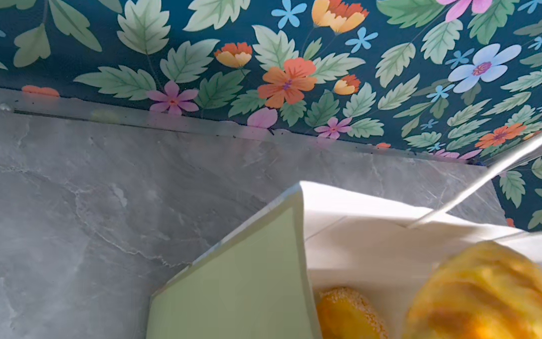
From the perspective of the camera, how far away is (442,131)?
0.604 metres

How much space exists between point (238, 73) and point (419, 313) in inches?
12.21

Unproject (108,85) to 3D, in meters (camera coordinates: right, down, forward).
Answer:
(-0.174, -0.082, 0.373)

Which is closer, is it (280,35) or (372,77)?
(280,35)

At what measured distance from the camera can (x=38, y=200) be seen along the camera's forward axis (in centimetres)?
30.8

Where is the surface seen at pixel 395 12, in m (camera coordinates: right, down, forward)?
(0.129, -0.149, 0.354)

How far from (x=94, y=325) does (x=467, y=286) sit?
0.293m

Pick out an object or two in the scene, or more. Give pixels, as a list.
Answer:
- pale green side panel (239, 337)

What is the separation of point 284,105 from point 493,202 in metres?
0.531

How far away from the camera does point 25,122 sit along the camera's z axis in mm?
331

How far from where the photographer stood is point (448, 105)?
52.7 centimetres

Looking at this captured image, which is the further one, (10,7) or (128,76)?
(128,76)

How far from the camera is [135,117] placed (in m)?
0.403

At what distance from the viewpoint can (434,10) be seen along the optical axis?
361 mm

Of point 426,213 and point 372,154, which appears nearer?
point 426,213

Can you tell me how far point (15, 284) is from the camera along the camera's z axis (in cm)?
27.5

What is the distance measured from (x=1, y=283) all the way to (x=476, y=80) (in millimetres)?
592

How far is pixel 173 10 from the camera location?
313 mm
